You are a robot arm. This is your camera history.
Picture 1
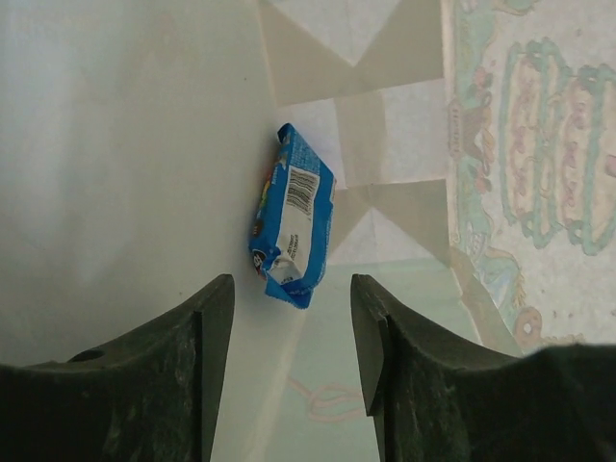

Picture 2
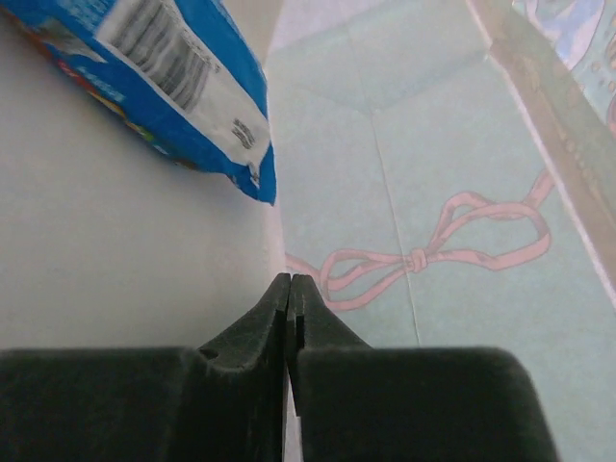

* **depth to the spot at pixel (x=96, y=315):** 9.1 cm
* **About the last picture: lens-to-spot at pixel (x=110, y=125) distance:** 10.8 cm
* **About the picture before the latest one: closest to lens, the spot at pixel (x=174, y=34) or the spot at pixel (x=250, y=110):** the spot at pixel (x=174, y=34)
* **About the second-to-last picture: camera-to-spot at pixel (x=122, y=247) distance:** 13.6 cm
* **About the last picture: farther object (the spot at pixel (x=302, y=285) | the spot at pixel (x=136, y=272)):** the spot at pixel (x=302, y=285)
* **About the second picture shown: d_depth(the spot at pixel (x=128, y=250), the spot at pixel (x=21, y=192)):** 2.6 cm
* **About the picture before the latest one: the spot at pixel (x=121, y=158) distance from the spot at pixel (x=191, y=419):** 9.7 cm
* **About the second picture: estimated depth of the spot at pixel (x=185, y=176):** 13.8 cm
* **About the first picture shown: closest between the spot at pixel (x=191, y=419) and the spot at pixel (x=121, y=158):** the spot at pixel (x=191, y=419)
